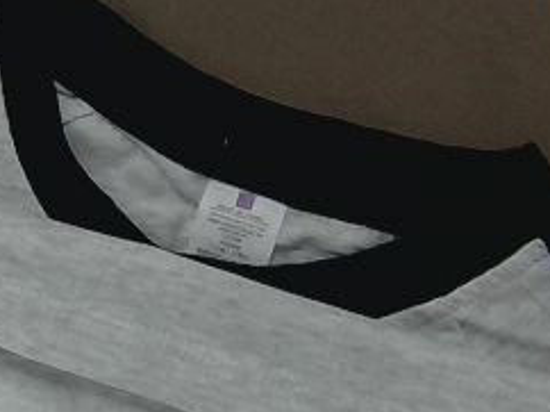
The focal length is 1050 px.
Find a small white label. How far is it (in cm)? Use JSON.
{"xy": [237, 224], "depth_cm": 32.3}
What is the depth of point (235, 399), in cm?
31.7
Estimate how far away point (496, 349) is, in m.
0.305
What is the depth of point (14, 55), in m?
0.339
